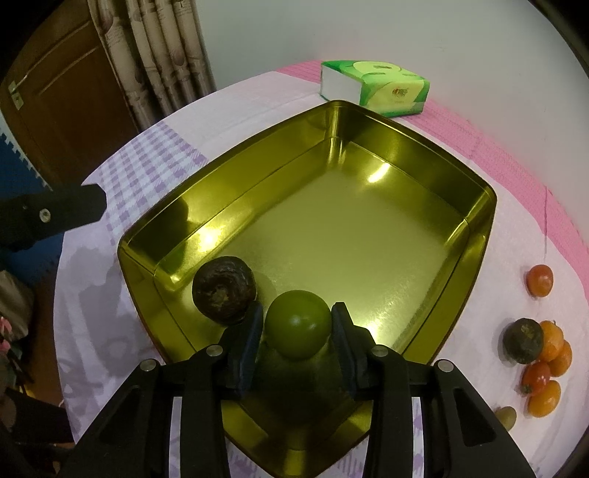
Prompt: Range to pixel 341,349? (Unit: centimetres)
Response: around 8.8 cm

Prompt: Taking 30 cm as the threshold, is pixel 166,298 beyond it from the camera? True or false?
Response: false

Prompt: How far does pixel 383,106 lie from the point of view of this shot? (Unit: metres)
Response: around 0.236 m

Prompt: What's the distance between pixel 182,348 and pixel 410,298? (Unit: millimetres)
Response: around 152 mm

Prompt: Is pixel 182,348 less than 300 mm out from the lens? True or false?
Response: true

